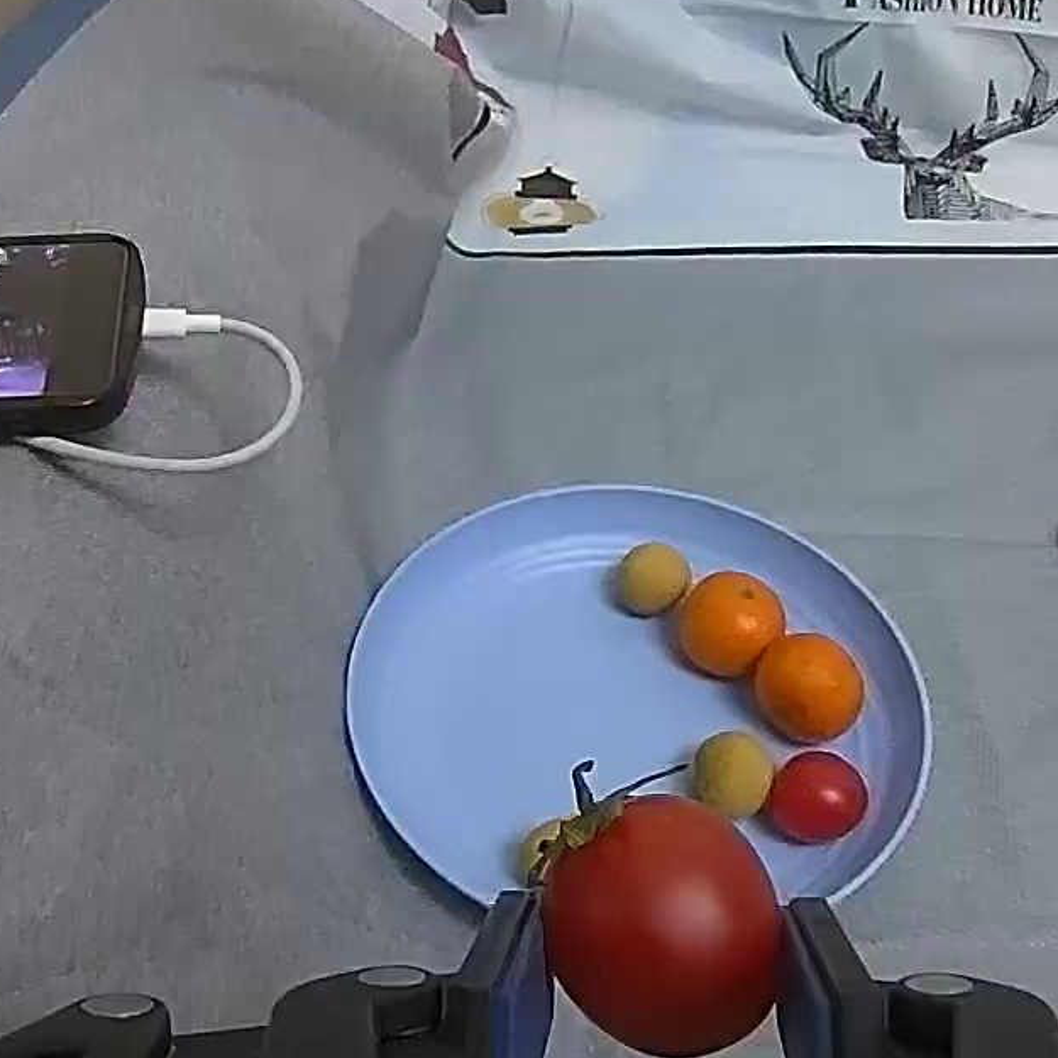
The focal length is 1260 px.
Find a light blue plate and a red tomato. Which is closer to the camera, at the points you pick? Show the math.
Light blue plate: pixel (495, 661), depth: about 44.1 cm
Red tomato: pixel (664, 921), depth: about 13.5 cm
Compare the depths: 13.5 < 44.1
Answer: red tomato
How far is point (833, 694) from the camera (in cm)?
42.4
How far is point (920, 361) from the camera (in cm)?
60.0
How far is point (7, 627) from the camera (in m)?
0.269
